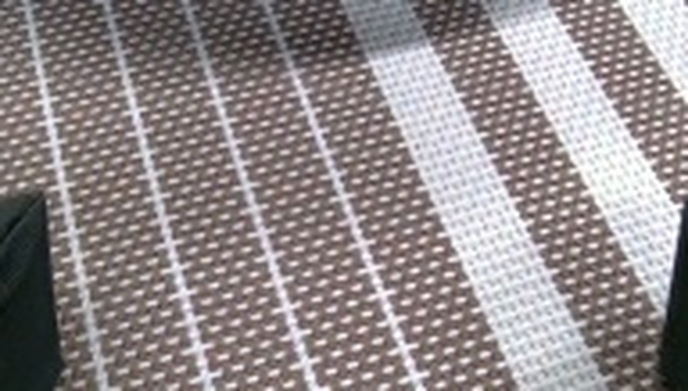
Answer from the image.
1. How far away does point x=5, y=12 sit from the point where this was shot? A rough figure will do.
Approximately 5 inches.
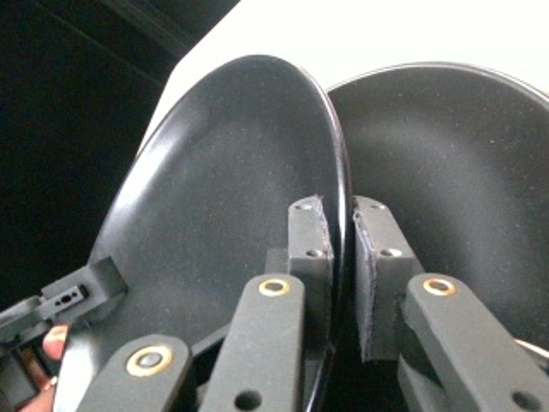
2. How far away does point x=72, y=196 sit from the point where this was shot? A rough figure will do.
Approximately 45 inches.
